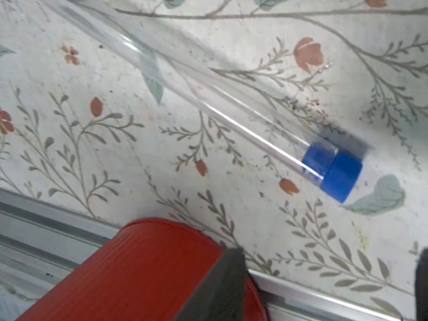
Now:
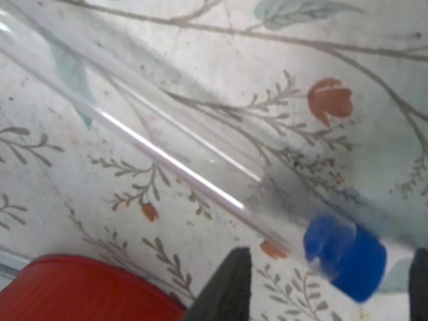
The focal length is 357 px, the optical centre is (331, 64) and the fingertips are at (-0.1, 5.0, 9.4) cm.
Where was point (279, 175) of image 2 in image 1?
[284, 118]
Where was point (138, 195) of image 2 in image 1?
[193, 154]
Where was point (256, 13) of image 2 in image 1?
[255, 1]
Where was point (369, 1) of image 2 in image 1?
out of view
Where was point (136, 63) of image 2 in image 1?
[187, 49]
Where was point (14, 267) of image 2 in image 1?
[109, 238]
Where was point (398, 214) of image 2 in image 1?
[369, 137]
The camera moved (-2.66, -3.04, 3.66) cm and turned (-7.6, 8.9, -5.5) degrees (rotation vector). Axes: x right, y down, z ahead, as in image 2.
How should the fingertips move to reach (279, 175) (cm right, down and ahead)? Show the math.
In image 1: (284, 118)
Lens distortion: small
Corrected for the turn = (284, 118) rotated by (7.6, -8.9, 5.5) degrees = (224, 64)
Shift in y = 64 - 175 = -111 px
Pixels from centre = 64 - 64 = 0 px
Depth = (focal length * move down - pixels from centre * move ahead) / shift = (357 * (-3.04) - 0 * 3.66) / (-111) = (-1085.28 - 0) / (-111) = -1085.28 / (-111) = 9.8 cm
Right of the camera: about -1.4 cm
Down from the camera: about 2.9 cm
From the fingertips = (right, down, depth) - fingertips = (-1.4, 2.9, 9.8) - (-0.1, 5.0, 9.4) = (-1.3, -2.1, 0.4) cm
Between the fingers? maybe
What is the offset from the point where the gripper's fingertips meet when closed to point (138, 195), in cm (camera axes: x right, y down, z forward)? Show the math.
In image 1: (193, 154)
Lens distortion: small
Corrected for the turn = (193, 154) rotated by (7.6, -8.9, 5.5) degrees = (122, 93)
Shift in y = 93 - 195 = -102 px
Pixels from centre = 93 - 64 = 29 px
Depth = (focal length * move down - pixels from centre * move ahead) / shift = (357 * (-3.04) - 29 * 3.66) / (-102) = (-1085.28 - 106.14) / (-102) = -1191.42 / (-102) = 11.7 cm
Right of the camera: about -6.3 cm
Down from the camera: about 4.0 cm
From the fingertips = (right, down, depth) - fingertips = (-6.3, 4.0, 11.7) - (-0.1, 5.0, 9.4) = (-6.2, -1.0, 2.3) cm
Between the fingers? no
